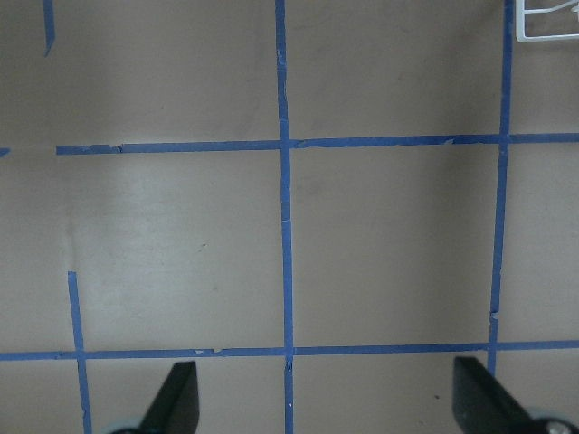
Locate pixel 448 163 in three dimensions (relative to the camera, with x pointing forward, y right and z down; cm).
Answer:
(45.9, 17.1, -5.9)

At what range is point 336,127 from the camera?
0.454m

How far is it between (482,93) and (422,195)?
0.408ft

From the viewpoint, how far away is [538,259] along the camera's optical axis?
0.476m

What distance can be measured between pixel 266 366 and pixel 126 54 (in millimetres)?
381

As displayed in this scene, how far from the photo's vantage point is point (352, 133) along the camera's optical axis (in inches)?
17.90

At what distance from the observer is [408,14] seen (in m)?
0.434

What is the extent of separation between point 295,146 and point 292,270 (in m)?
0.139

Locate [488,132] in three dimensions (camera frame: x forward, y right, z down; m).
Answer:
(0.454, 0.213, -0.091)

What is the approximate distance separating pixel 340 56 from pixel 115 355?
42.6cm

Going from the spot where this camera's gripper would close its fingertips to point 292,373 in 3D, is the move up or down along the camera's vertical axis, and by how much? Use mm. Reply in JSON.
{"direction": "down", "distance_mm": 129}

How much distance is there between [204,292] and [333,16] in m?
0.331

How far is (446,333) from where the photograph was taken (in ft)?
1.610

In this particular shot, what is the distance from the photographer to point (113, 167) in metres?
0.462

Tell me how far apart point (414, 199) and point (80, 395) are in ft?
1.503

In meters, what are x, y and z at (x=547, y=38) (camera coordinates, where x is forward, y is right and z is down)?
(0.432, 0.265, -0.185)

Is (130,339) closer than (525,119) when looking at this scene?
No

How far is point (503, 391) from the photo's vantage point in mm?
121

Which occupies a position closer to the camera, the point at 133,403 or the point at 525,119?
the point at 525,119

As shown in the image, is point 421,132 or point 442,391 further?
point 442,391

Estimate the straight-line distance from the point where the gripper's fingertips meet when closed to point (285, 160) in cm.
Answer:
32.3

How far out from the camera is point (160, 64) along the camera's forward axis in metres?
0.445

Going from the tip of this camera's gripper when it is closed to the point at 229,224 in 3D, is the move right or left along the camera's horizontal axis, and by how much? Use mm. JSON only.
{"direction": "left", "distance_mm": 81}

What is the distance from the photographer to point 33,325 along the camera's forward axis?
0.491 m

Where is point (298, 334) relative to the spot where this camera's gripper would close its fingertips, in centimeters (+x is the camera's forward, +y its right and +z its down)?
(33.2, -0.3, 8.0)
